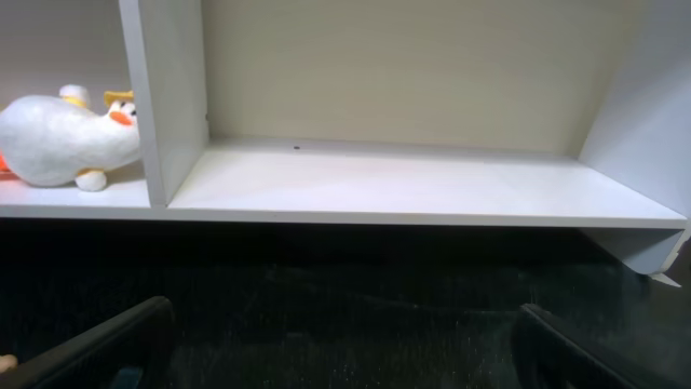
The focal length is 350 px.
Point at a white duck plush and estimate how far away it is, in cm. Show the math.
Pixel: (66, 145)
Edge pixels: (70, 85), (70, 182)
Apparent span = 182 - 85 = 97 px
Actual span ≈ 8.7 cm
Depth = focal length × actual span / apparent span = 350 × 8.7 / 97 = 31.4 cm
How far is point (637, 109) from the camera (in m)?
0.44
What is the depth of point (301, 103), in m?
0.47
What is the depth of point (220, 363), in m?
0.28
